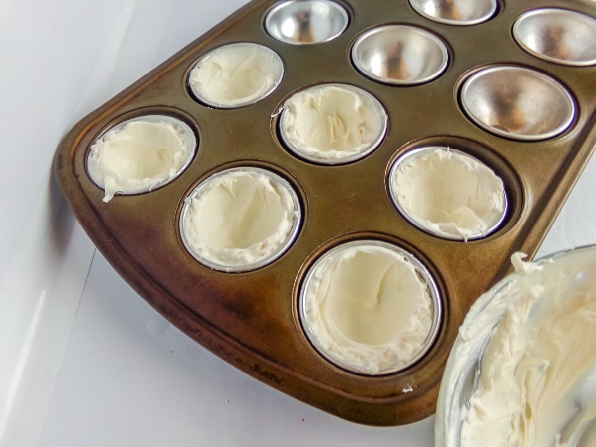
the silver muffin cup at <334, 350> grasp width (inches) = 2.6
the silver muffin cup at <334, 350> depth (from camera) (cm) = 25.2
